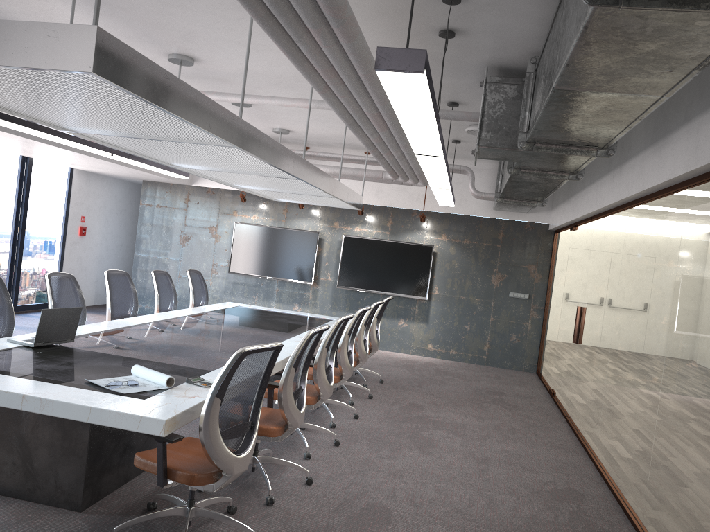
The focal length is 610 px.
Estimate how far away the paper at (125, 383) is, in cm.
366.1
